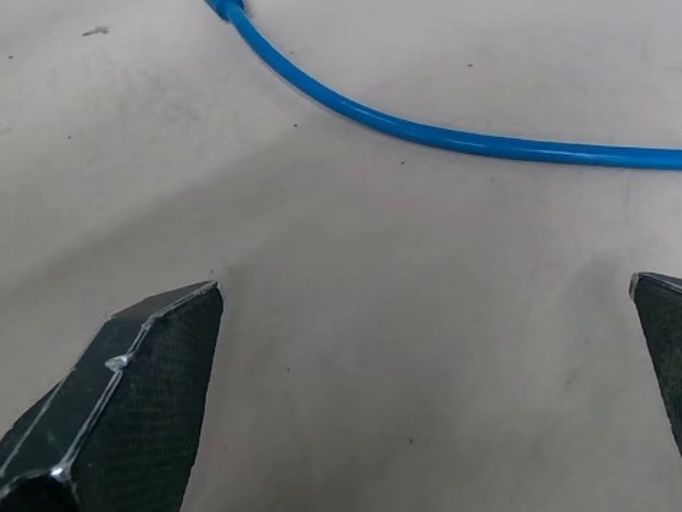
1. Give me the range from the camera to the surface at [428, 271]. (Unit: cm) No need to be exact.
The distance between the lens and the surface at [428, 271] is 12 centimeters.
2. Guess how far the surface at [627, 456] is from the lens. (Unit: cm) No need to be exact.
The surface at [627, 456] sits 9 centimeters from the camera.
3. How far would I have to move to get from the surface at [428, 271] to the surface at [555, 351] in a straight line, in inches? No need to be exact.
A string stretched from the surface at [428, 271] to the surface at [555, 351] would measure 1 inch.
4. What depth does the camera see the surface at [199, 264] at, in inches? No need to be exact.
Looking through the camera, the surface at [199, 264] is about 5 inches away.
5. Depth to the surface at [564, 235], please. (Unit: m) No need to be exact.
The estimated depth of the surface at [564, 235] from the camera is 0.12 meters.
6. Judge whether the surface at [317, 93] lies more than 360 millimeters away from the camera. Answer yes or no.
No.
